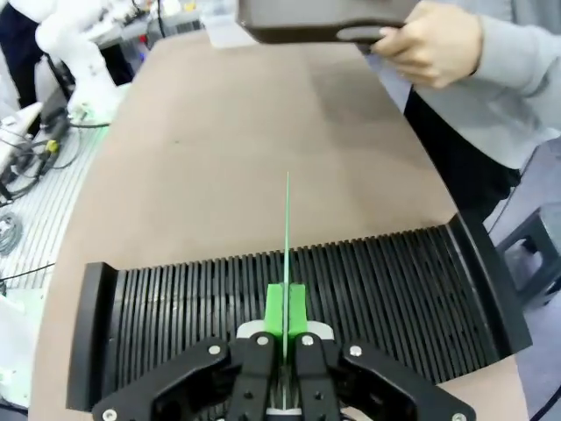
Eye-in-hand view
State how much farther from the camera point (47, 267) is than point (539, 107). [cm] 23.1
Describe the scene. A black gripper with bright green parts at its tips reaches over a brown work surface, with a black ridged rack lying across it. At the top right, a person in a grey top holds a dark object by its handle. Cables and white equipment are visible on the left.
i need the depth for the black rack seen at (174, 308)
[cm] 32.0
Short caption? Gripper over a black ridged rack
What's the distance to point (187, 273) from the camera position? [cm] 34.5
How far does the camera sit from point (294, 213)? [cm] 40.8
